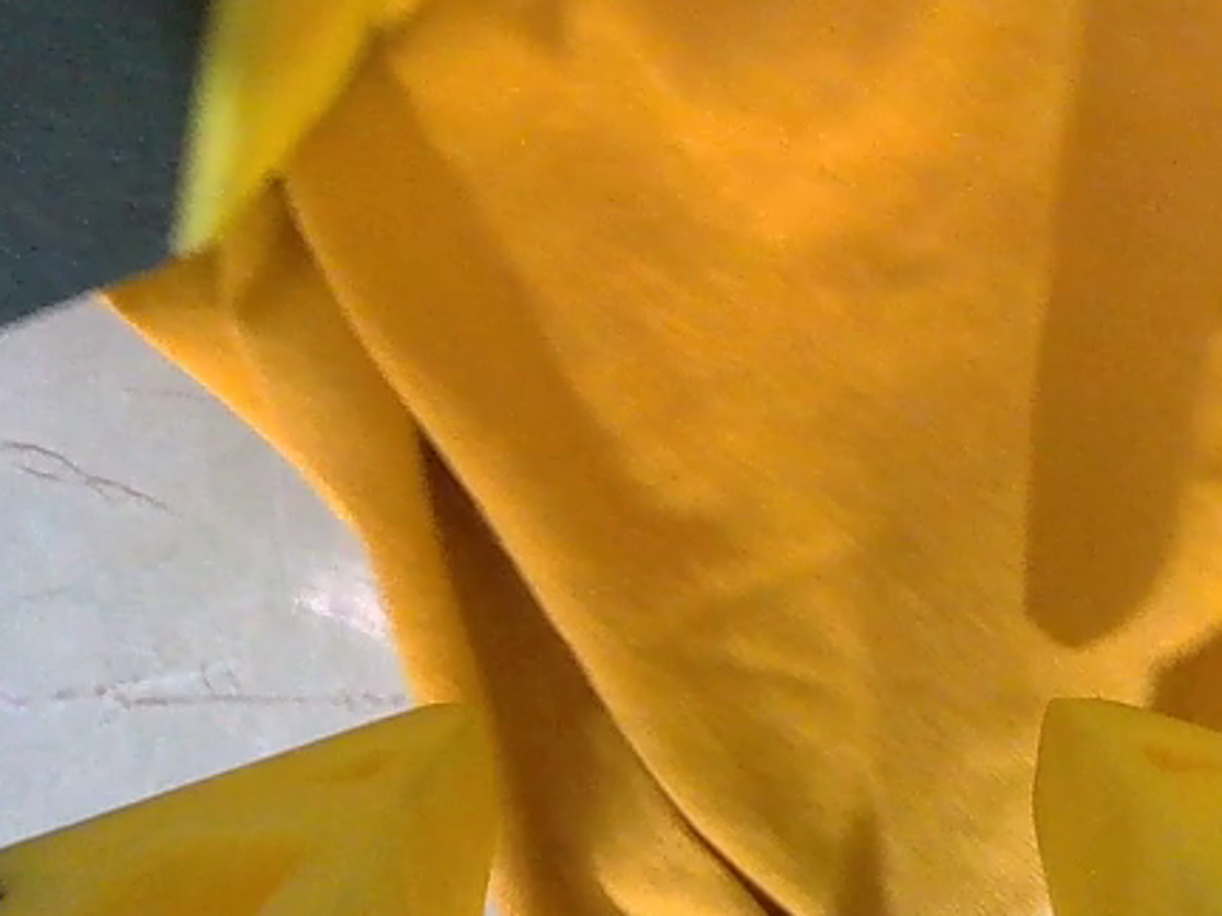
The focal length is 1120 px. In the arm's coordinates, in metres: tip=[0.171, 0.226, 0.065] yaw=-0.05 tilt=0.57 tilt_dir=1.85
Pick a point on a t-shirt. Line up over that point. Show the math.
T-shirt: at (786, 282)
Spot straight below the gripper: (814, 684)
Error right in the picture ≈ -0.001 m
Error up in the picture ≈ 0.043 m
Picture right, in the arm's axes = (cos(yaw), sin(yaw)) = (cos(-0.05), sin(-0.05)) = (0.999, -0.050)
Picture up, in the arm's axes = (-sin(yaw), cos(yaw)) = (0.050, 0.999)
Move = error right · picture right + error up · picture up = -0.001 · (0.999, -0.050) + 0.043 · (0.050, 0.999) = (0.001, 0.043) m
Target = tip + move = (0.171, 0.226) + (0.001, 0.043) = (0.172, 0.269) m
Distance to move = √(0.001² + 0.043²) = 0.043 m
Already lined up (within 0.02 m)? 0.043 ≥ 0.02, so no
